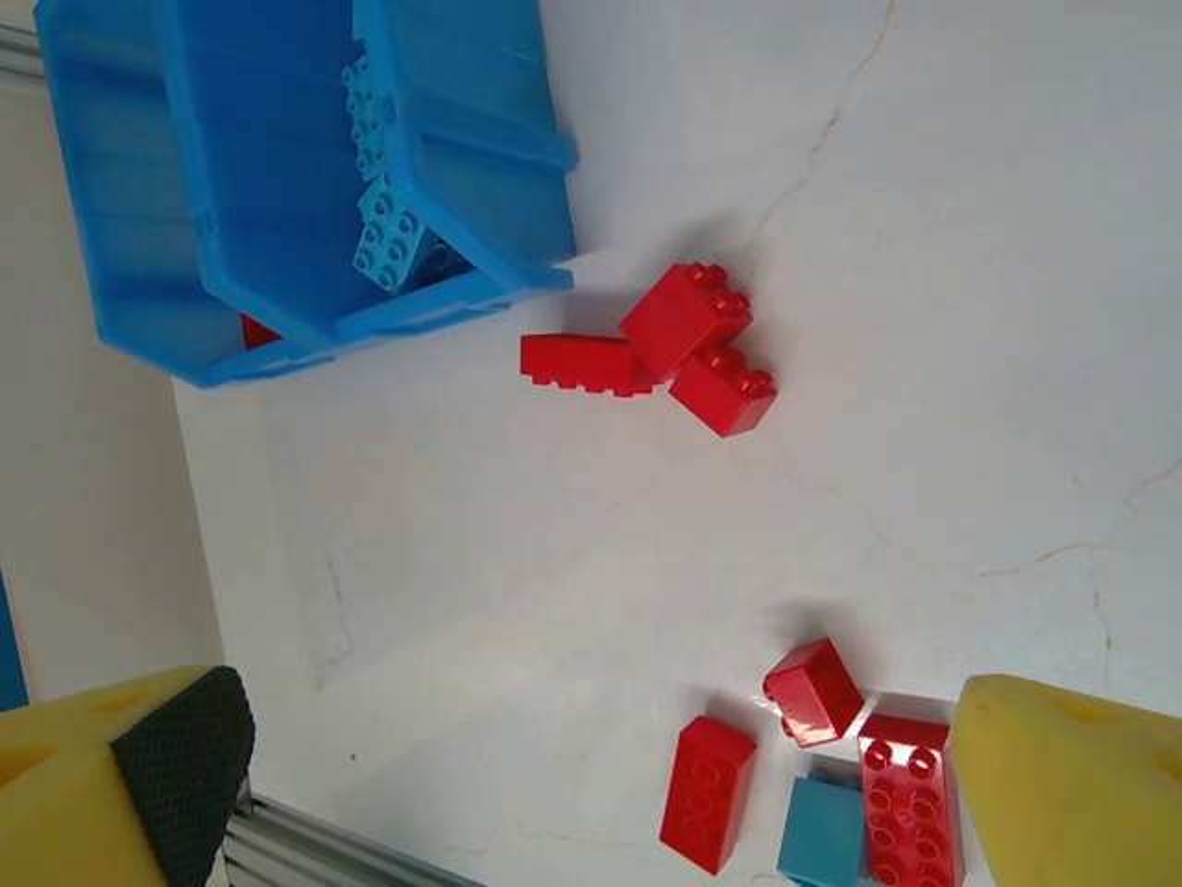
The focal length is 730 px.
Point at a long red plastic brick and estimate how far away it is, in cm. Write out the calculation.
Location: (715, 756)
Opposite edges: (671, 787), (745, 802)
Size in pixels = √((745 − 671)² + (802 − 787)²) = 76 px
Actual size ≈ 3.5 cm
Distance = focal length × actual size / size in pixels = 730 × 3.5 / 76 = 33.6 cm
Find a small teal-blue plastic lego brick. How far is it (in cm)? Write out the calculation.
Location: (822, 845)
Opposite edges: (783, 831), (863, 831)
Size in pixels = 863 − 783 = 80 px
Actual size ≈ 3.2 cm
Distance = focal length × actual size / size in pixels = 730 × 3.2 / 80 = 29.2 cm
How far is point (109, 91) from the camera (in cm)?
45.5
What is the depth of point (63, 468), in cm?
64.1
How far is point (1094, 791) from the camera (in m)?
0.068
